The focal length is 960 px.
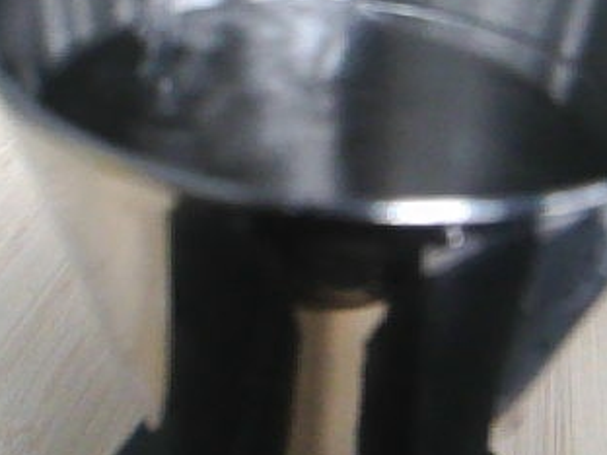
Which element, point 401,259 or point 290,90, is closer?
point 401,259

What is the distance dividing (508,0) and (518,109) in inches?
0.49

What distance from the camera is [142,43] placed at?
4.06 inches

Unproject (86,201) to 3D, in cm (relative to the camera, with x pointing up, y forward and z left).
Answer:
(0.2, 6.2, 1.4)

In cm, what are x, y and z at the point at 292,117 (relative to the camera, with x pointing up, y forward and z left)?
(1.3, 11.0, 0.1)

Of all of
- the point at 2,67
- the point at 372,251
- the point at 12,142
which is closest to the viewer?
the point at 372,251

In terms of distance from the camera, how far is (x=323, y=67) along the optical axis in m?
0.111

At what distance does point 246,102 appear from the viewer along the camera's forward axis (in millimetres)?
109

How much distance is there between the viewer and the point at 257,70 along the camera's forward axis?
0.359 feet

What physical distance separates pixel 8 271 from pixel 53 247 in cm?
1.6

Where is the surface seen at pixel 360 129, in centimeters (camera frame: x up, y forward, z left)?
(1.1, 11.1, -0.7)

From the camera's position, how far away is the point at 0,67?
78 millimetres

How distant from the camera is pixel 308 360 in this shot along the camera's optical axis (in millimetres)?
61

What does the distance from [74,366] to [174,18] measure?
16.3cm

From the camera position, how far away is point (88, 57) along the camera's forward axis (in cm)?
9.7

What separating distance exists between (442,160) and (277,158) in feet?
0.062

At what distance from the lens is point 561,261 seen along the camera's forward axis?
60mm

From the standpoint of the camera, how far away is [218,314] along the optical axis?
2.39 inches

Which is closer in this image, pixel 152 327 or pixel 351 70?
pixel 152 327

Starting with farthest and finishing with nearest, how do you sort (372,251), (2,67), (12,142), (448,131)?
(12,142) > (448,131) > (2,67) > (372,251)

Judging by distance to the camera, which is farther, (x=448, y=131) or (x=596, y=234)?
(x=448, y=131)

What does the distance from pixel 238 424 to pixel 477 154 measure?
5.2 centimetres
